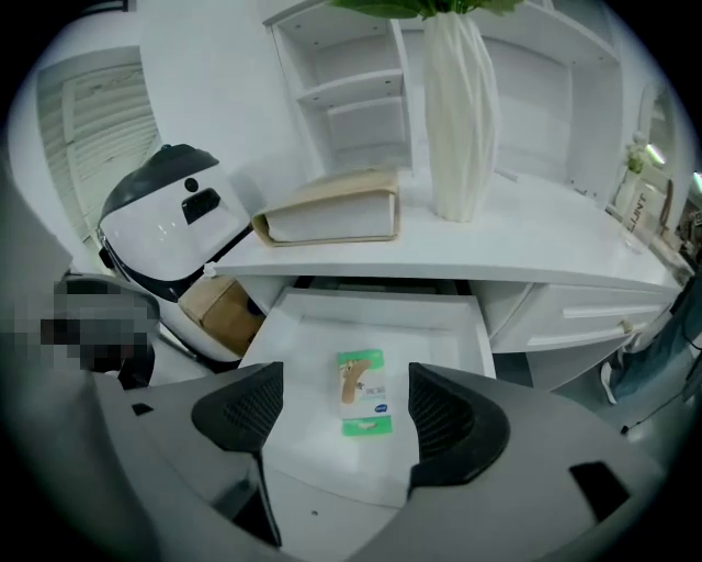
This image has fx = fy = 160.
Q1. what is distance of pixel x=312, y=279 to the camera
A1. Approximately 433 millimeters.

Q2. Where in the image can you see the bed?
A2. No bed in view, so I can't say.

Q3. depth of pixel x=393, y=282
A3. Around 383 millimeters.

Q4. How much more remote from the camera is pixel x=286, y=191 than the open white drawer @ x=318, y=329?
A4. Looks like 377 millimeters.

